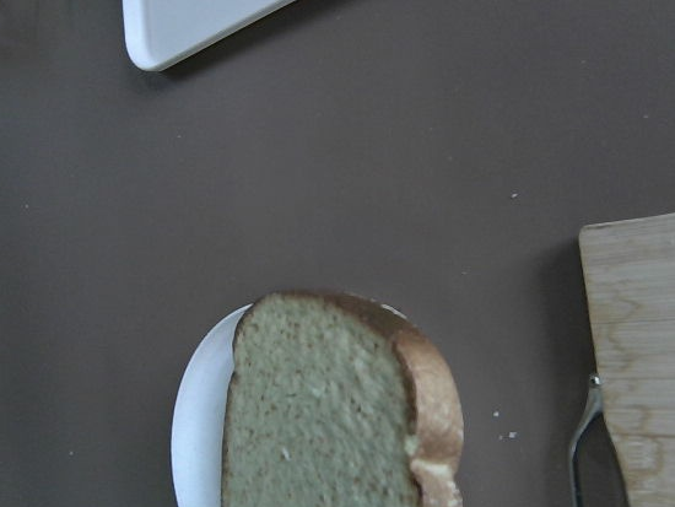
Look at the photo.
Can you tell if point [489, 506] is closer to the camera than point [134, 327]? Return a boolean. -> True
